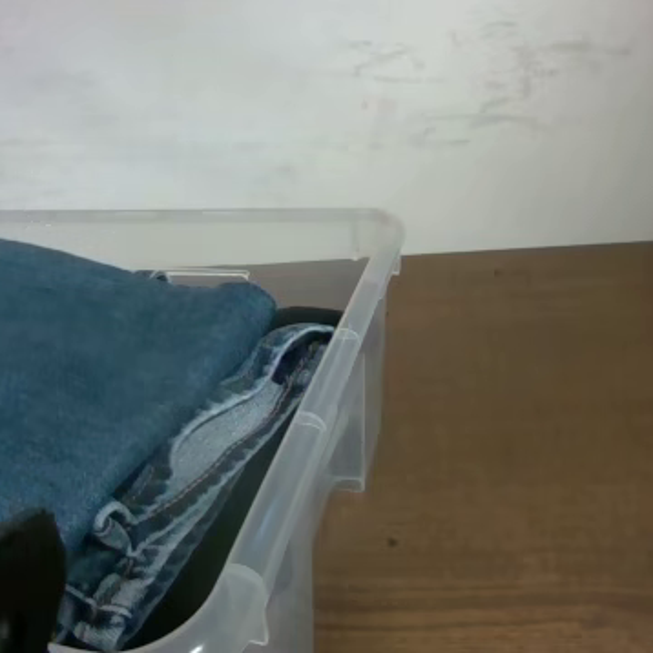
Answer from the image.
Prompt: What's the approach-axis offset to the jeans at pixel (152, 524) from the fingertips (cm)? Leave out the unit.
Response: 8.4

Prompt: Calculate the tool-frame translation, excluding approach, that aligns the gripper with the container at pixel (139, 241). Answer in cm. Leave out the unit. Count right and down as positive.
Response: (-14.0, 4.5)

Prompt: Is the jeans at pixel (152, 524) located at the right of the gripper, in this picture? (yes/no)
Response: No.

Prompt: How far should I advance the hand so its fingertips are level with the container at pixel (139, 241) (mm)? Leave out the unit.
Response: 313

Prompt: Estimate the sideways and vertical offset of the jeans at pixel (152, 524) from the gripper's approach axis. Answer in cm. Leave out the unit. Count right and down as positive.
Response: (-6.6, 7.7)

